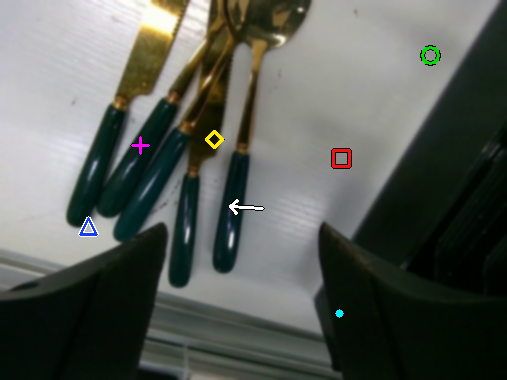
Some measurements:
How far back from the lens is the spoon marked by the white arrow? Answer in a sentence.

The depth at the spoon marked by the white arrow is 19.2 centimeters.

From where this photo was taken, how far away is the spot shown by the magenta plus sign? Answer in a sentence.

The spot shown by the magenta plus sign is at a depth of 17.2 centimeters.

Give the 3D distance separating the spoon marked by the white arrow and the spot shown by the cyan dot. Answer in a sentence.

Taking depth into account, the spoon marked by the white arrow and the spot shown by the cyan dot are 10.0 centimeters apart.

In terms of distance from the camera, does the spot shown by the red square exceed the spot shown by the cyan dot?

yes

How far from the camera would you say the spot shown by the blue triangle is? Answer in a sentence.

The depth at the spot shown by the blue triangle is 19.9 centimeters.

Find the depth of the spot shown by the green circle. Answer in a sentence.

The distance from the camera to the spot shown by the green circle is 17.0 centimeters.

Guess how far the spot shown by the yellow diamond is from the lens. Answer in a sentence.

The spot shown by the yellow diamond is at a depth of 17.9 centimeters.

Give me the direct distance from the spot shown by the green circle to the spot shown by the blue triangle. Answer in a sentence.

The real-world distance between the spot shown by the green circle and the spot shown by the blue triangle is approximately 22.7 centimeters.

